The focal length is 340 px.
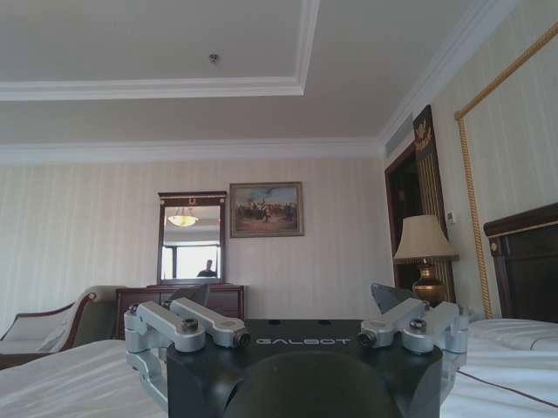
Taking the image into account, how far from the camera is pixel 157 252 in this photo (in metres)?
3.651

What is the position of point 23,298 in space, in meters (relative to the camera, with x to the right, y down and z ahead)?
(-2.614, 0.901, 3.531)

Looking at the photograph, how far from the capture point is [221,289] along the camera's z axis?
3101mm

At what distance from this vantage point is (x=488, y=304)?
2.023m

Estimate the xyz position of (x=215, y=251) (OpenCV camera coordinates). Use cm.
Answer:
(-62.6, 41.7, 362.8)

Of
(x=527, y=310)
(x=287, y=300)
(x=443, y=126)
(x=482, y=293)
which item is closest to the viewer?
(x=527, y=310)

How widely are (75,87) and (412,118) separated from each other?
2974mm

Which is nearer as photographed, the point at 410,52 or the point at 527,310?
the point at 527,310

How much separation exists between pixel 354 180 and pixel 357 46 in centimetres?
169.4

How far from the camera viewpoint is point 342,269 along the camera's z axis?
3.636 meters

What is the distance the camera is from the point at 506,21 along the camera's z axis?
1.851 m

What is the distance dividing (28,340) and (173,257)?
5.029 feet

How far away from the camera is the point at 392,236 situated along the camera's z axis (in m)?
3.618

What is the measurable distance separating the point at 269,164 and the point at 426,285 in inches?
85.80

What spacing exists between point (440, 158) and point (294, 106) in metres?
1.363

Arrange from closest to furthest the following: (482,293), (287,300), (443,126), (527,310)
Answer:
(527,310) < (482,293) < (443,126) < (287,300)

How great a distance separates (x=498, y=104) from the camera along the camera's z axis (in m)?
1.928

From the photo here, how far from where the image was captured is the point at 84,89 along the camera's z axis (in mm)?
2926

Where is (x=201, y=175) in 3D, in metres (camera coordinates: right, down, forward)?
(-0.820, -0.410, 3.840)

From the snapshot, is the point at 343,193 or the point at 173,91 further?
the point at 343,193

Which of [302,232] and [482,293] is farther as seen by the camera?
[302,232]

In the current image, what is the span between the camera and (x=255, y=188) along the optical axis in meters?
3.806

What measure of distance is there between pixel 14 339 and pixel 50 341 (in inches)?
32.67
